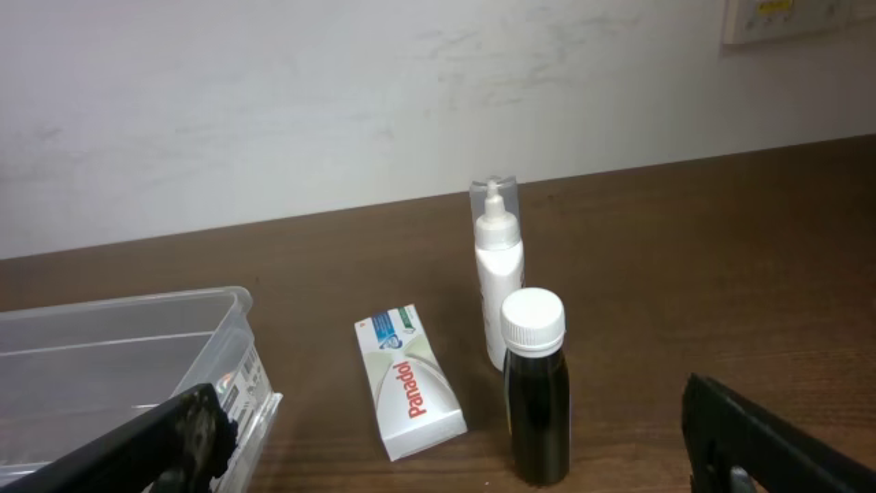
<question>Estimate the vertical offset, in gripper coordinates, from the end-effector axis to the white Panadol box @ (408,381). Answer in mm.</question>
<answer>For the arm to point straight at the white Panadol box @ (408,381), its up/down shift in gripper coordinates is 136 mm down.</answer>
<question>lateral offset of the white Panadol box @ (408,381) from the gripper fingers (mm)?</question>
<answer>I'd say 18 mm left.</answer>
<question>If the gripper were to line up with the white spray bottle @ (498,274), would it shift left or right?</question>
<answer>Right, that's it.</answer>
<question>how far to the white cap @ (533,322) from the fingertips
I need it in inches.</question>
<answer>Distance is 4.6 in.</answer>
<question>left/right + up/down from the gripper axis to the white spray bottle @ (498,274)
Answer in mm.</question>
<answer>To center the white spray bottle @ (498,274) on the tool axis, the gripper moves 39 mm right and 61 mm down.</answer>
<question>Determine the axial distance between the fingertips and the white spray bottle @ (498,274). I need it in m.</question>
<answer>The white spray bottle @ (498,274) is 0.173 m ahead.</answer>
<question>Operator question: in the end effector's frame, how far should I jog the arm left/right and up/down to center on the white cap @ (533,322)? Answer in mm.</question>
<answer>The sideways and vertical offset from the gripper's axis to the white cap @ (533,322) is 45 mm right and 45 mm down.</answer>
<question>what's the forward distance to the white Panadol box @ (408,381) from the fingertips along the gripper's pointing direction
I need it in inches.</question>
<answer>6.4 in.</answer>
